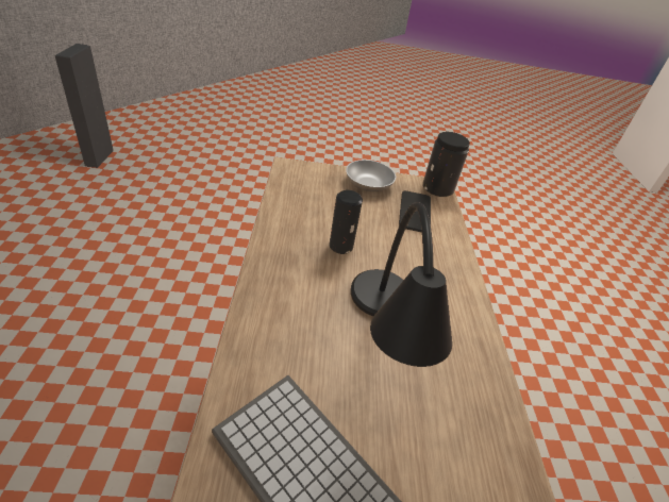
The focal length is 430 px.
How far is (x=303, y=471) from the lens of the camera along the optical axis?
573mm

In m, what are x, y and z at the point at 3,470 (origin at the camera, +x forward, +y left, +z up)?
(1.223, 0.873, -0.577)

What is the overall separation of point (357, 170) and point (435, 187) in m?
0.213

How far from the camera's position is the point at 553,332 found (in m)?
1.802

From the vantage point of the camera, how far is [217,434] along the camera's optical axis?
600 mm

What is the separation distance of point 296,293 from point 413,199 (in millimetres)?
440

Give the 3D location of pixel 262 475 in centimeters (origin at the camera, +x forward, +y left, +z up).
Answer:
(56.5, 9.0, -28.2)

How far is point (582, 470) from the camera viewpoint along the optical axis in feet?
4.532

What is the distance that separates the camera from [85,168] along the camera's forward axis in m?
2.269

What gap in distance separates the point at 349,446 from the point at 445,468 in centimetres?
13.9

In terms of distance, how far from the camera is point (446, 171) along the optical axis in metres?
1.073

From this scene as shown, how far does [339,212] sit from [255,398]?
37.4 cm

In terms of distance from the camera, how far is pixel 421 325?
0.480 meters

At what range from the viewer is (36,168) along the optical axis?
2.219m

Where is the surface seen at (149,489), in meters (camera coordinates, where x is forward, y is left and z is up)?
(1.224, 0.494, -0.638)

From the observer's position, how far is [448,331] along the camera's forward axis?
1.648 ft
